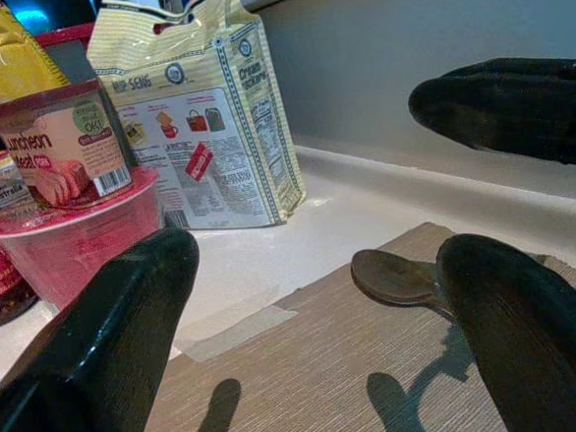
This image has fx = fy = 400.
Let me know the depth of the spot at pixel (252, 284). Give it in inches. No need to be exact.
12 in.
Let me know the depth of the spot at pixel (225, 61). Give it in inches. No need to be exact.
12 in.
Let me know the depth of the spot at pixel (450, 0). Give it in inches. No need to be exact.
10 in.
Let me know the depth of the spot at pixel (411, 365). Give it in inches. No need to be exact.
8 in.
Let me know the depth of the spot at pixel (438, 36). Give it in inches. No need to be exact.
11 in.
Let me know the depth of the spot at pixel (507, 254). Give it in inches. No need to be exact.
3 in.
